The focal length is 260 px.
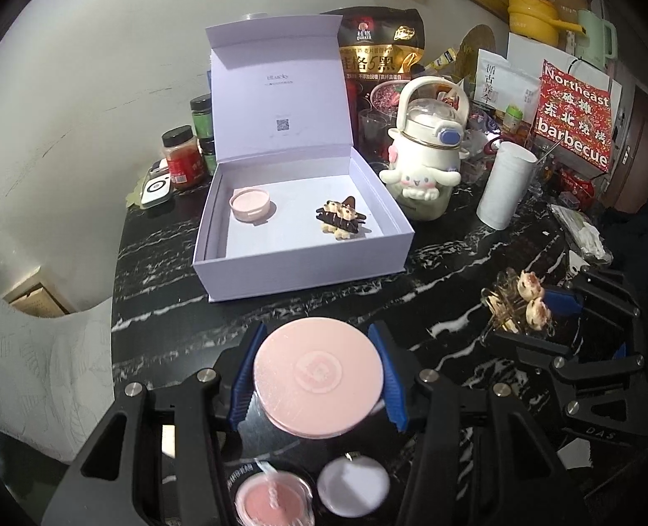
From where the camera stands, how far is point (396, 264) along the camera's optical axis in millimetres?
280

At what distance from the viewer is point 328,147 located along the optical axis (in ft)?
1.27

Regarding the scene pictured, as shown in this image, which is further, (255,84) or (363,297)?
(255,84)

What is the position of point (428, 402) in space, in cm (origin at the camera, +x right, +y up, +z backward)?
(3.4, -4.5, -7.0)

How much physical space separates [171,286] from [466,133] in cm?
51.1

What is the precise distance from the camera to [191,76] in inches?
14.85

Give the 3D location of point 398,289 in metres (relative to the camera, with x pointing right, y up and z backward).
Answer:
(0.082, -0.030, -0.274)

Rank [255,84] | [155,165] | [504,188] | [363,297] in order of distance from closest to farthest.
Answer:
[363,297]
[504,188]
[255,84]
[155,165]

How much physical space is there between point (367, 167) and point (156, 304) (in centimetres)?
33.4

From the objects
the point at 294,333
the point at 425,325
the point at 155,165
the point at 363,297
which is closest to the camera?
the point at 294,333

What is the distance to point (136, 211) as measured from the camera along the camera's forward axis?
38.6 centimetres

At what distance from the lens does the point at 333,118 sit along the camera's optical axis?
37.1 centimetres

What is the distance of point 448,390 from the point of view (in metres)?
0.07

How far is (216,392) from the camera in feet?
0.24

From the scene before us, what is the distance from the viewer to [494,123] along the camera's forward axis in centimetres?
36.4

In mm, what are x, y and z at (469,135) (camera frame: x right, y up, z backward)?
(256, 219, -354)

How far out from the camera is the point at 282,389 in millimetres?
83

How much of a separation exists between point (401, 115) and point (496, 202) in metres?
0.20

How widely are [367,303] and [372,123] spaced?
0.28m

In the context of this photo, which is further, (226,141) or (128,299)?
(226,141)

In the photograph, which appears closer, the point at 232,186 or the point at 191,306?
the point at 191,306

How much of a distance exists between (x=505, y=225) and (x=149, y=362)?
523 millimetres

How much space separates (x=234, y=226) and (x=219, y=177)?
0.09m
